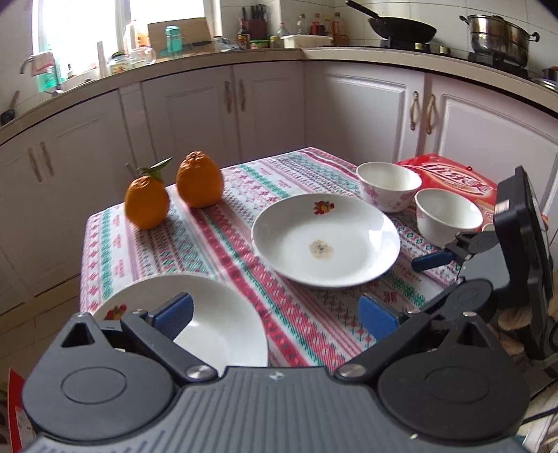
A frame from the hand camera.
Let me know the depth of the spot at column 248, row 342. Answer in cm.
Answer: 21.0 centimetres
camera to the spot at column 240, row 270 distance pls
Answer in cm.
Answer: 30.6 centimetres
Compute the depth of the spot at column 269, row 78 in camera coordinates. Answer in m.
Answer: 1.016 metres
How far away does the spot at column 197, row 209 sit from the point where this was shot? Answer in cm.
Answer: 42.4 centimetres
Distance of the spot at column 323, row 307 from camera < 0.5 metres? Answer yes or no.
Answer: yes
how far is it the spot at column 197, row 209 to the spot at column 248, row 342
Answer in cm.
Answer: 27.5 centimetres
